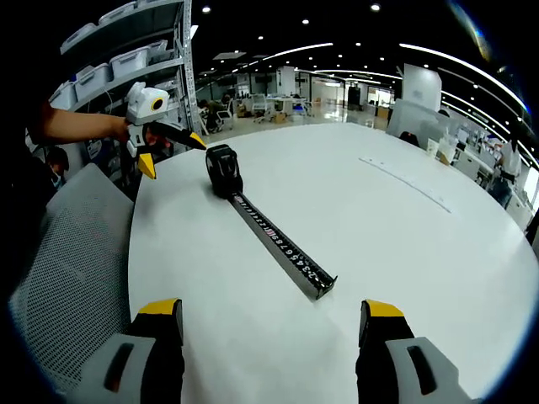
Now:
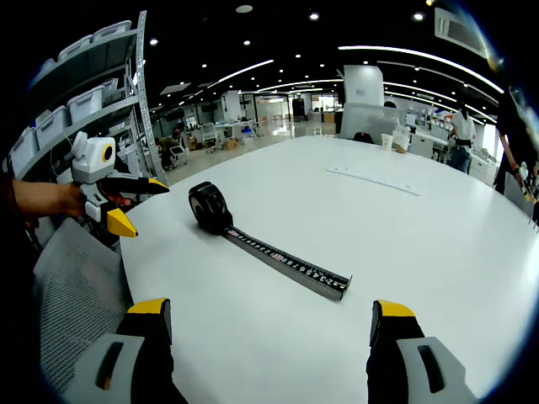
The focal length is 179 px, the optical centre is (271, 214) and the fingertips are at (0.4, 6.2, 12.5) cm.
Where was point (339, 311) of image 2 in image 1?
[314, 311]
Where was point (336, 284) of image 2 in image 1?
[317, 280]
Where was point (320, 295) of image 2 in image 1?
[298, 287]
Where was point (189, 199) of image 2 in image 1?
[206, 158]
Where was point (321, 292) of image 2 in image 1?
[300, 284]
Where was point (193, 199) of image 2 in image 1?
[208, 159]
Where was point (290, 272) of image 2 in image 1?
[276, 252]
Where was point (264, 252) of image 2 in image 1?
[259, 225]
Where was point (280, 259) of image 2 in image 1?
[272, 236]
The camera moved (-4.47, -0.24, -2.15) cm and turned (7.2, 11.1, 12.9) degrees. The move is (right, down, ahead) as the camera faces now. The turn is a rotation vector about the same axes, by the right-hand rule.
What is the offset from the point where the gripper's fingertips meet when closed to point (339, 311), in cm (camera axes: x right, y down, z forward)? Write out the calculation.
In image 1: (314, 311)
Lens distortion: too large to triangulate
Depth by eye ≈ 16.9 cm
Right of the camera ≈ 7.6 cm
Down from the camera ≈ 10.9 cm
From the fingertips = (right, down, depth) − fingertips = (7.6, 10.9, 16.9) − (0.4, 6.2, 12.5) = (7.2, 4.7, 4.4) cm
Between the fingers? no
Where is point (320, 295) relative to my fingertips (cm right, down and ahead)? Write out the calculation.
In image 1: (298, 287)
Lens distortion: too large to triangulate
Depth by eye ≈ 19.2 cm
Right of the camera ≈ 5.8 cm
Down from the camera ≈ 9.7 cm
From the fingertips = (right, down, depth) − fingertips = (5.8, 9.7, 19.2) − (0.4, 6.2, 12.5) = (5.4, 3.5, 6.7) cm
Between the fingers? no
